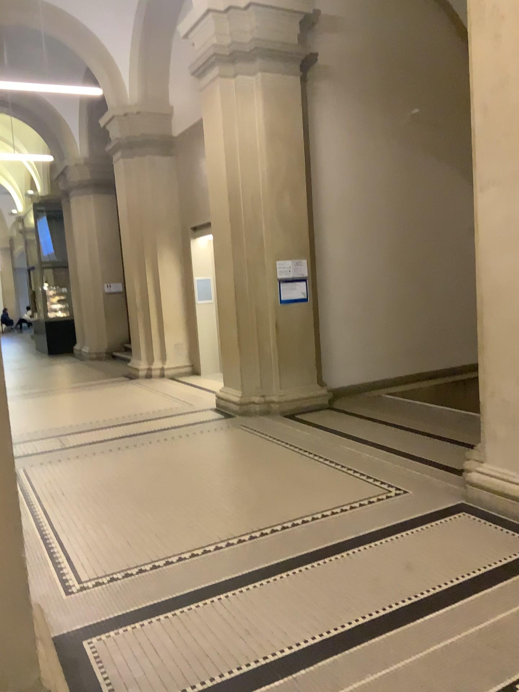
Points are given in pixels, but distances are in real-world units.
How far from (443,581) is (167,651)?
137 cm

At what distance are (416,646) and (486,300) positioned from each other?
217 cm

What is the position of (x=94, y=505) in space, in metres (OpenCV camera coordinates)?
(-1.19, 1.21, 4.17)

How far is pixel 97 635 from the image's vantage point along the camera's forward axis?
103 inches

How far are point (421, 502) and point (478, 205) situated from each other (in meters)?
1.98

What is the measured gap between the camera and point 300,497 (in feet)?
13.5

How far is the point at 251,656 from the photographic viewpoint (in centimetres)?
237

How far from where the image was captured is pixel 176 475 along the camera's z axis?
467cm

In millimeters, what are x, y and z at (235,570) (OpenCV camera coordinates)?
(-126, 1262, 3137)

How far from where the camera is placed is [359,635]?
248 centimetres

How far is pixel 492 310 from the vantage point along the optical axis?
11.8ft

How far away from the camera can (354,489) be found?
4.20 meters

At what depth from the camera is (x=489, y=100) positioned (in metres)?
3.50

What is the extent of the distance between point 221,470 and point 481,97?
10.8ft

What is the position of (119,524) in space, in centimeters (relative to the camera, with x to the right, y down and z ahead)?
(-93, 123, 383)

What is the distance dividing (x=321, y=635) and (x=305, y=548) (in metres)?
0.84

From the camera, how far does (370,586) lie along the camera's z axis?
2859mm
